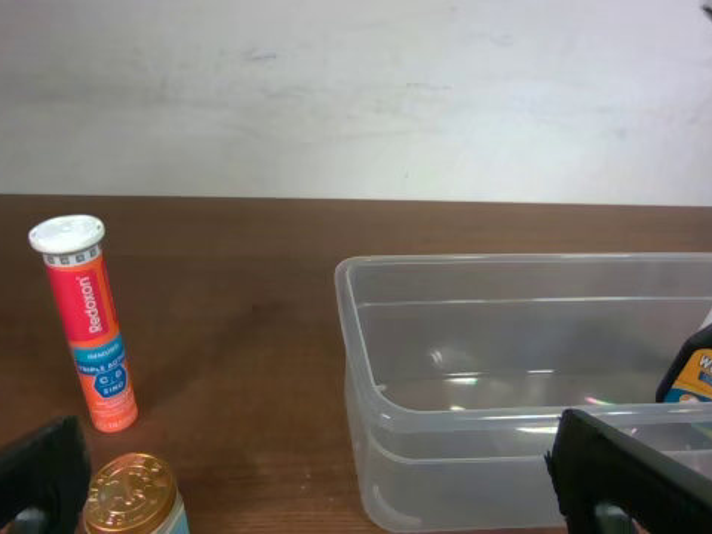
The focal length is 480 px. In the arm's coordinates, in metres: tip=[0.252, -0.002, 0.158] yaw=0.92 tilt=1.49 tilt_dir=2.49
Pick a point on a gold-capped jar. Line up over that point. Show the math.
Gold-capped jar: at (134, 503)
Spot straight below the gripper: below the picture
Error right in the picture ~ -0.077 m
Error up in the picture ~ 0.061 m
Picture right, in the arm's axes = (cos(yaw), sin(yaw)) = (cos(0.92), sin(0.92)) = (0.606, 0.796)
Picture up, in the arm's axes = (-sin(yaw), cos(yaw)) = (-0.796, 0.606)
Move = error right * picture right + error up * picture up = -0.077 * (0.606, 0.796) + 0.061 * (-0.796, 0.606) = (-0.095, -0.024) m
Target = tip + move = (0.252, -0.002) + (-0.095, -0.024) = (0.157, -0.026) m
Length of the move = sqrt((-0.095)**2 + (-0.024)**2) = 0.098 m
Already lined up (within 0.02 m)? 0.098 >= 0.02, so no
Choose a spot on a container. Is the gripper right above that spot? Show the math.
Container: at (496, 340)
Spot straight below the gripper: below the picture
Error right in the picture ~ 0.127 m
Error up in the picture ~ 0.203 m
Picture right, in the arm's axes = (cos(yaw), sin(yaw)) = (cos(0.92), sin(0.92)) = (0.606, 0.796)
Picture up, in the arm's axes = (-sin(yaw), cos(yaw)) = (-0.796, 0.606)
Move = error right * picture right + error up * picture up = 0.127 * (0.606, 0.796) + 0.203 * (-0.796, 0.606) = (-0.085, 0.224) m
Target = tip + move = (0.252, -0.002) + (-0.085, 0.224) = (0.167, 0.222) m
Length of the move = sqrt((-0.085)**2 + 0.224**2) = 0.240 m
Lined up (within 0.02 m)? 0.240 >= 0.02, so no
